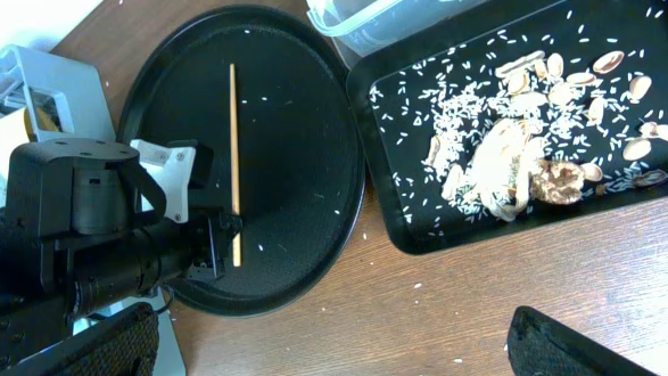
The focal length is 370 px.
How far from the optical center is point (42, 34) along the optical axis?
0.57 metres

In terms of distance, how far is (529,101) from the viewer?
321mm

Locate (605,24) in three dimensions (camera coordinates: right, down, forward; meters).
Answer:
(0.223, -0.134, 0.301)

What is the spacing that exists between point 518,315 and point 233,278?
0.40 metres

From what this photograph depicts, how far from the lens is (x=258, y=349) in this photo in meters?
0.43

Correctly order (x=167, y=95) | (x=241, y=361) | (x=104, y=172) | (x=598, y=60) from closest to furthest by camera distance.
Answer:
(x=104, y=172)
(x=598, y=60)
(x=241, y=361)
(x=167, y=95)

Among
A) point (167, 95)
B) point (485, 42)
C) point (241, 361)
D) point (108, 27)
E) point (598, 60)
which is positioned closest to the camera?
point (598, 60)

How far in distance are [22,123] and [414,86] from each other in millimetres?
462

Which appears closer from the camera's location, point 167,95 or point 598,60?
point 598,60

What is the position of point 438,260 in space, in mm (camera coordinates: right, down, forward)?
(100, 69, 352)

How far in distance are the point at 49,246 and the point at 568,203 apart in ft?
1.23

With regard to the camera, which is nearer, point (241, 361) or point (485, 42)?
point (485, 42)

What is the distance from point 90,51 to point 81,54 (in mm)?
22

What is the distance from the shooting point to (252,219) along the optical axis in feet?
1.42

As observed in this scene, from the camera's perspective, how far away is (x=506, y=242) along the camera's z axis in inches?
12.94

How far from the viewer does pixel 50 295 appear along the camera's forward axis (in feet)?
0.73

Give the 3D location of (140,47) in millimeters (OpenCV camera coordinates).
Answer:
(-276, -201, 523)

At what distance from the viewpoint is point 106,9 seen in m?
0.55

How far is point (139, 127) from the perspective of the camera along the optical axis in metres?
0.51

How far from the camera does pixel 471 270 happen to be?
34.0cm

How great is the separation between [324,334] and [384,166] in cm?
19.1

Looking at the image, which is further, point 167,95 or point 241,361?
point 167,95

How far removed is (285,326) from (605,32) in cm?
41.5
